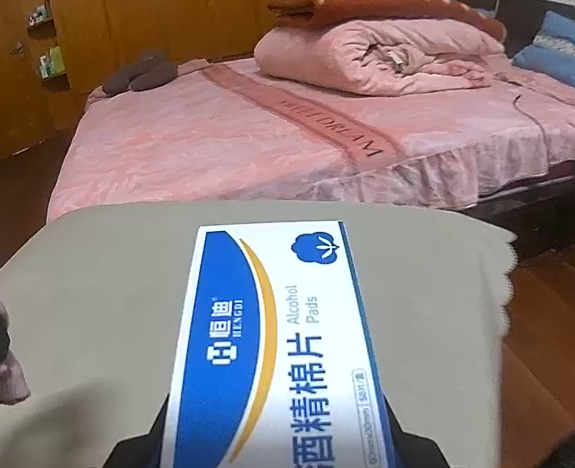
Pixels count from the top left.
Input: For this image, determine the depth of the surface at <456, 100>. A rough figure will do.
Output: About 105cm from the camera.
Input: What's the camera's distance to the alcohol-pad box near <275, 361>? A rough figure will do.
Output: Somewhere near 10cm.
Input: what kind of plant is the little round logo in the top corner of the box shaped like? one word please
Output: flower
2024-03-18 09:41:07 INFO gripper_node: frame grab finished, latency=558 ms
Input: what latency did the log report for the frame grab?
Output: 558 ms
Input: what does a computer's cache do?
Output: it keeps recently or often used data close at hand so it can be fetched faster.
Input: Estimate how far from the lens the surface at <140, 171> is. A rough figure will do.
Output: 78cm or so.
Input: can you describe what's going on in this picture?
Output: a blue and white box with an orange stripe is held up close to the camera, over a plain greyish surface. behind it there's a bed with a pink cover and a rolled-up pink quilt on top. the room has wooden furniture or panelling at the back and a brown floor.
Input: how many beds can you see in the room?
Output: there's one bed in view.
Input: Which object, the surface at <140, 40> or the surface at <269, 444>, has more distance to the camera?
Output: The surface at <140, 40>.
